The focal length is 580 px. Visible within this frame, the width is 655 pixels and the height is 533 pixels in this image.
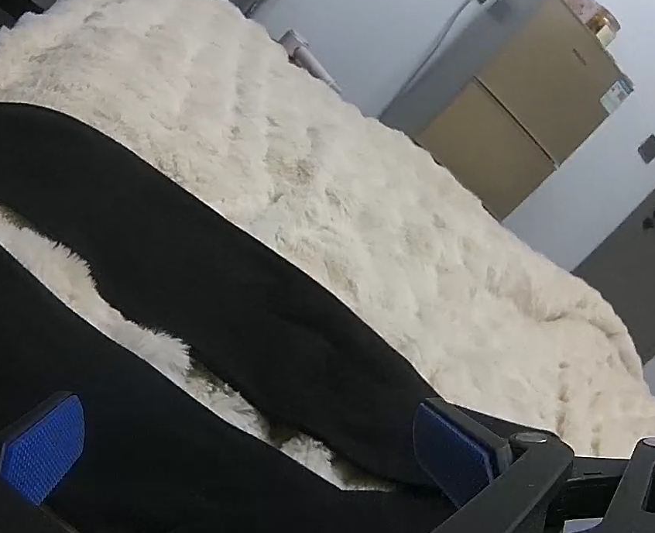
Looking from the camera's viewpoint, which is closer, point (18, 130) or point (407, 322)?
point (18, 130)

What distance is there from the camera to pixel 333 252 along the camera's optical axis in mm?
496

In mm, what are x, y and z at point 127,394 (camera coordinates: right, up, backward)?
(-78, -51, -217)

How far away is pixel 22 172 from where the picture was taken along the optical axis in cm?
26.5

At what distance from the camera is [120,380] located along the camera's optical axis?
219 millimetres

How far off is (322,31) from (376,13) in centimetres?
17.8

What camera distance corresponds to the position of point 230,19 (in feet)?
2.886

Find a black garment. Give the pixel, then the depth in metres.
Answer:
[145,250], 0.292 metres

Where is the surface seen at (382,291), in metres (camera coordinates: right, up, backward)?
(0.049, -0.022, -0.518)

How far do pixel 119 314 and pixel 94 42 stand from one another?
291 mm

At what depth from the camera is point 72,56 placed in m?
0.400

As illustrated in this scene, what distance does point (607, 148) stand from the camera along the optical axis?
1980 mm

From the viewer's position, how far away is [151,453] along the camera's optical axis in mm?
209

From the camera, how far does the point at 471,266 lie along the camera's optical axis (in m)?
0.740

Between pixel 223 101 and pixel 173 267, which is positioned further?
pixel 223 101

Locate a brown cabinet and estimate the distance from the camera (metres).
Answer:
(524, 97), 1.453 metres

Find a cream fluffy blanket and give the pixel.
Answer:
(269,120)

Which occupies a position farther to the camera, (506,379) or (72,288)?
(506,379)

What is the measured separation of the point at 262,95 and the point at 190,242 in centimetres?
40.5

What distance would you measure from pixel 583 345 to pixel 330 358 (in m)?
0.803
